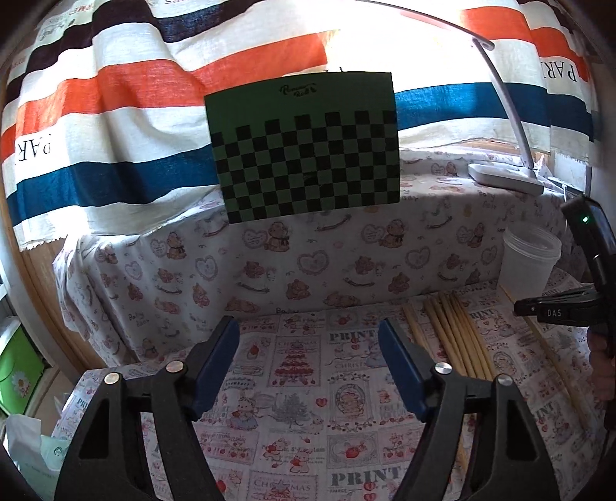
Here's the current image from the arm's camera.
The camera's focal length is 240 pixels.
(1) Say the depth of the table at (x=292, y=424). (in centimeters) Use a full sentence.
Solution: The range from the camera to the table at (x=292, y=424) is 17.2 cm.
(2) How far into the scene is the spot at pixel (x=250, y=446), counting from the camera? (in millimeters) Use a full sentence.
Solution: The z-distance from the camera to the spot at pixel (x=250, y=446) is 151 mm.
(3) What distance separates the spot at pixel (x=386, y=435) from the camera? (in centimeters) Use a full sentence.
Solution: From the viewpoint of this photo, the spot at pixel (x=386, y=435) is 14.7 cm away.
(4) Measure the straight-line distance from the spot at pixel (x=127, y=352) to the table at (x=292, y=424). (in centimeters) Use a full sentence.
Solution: Between the spot at pixel (x=127, y=352) and the table at (x=292, y=424), the distance is 38.3 cm.
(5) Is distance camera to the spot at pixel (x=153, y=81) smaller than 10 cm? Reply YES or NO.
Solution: NO
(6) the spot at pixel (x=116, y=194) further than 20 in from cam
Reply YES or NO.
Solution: NO
